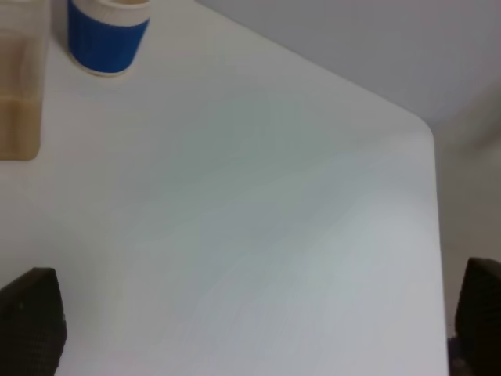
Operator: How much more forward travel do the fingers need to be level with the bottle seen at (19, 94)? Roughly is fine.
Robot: ~19 centimetres
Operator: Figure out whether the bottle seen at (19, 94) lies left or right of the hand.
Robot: Left
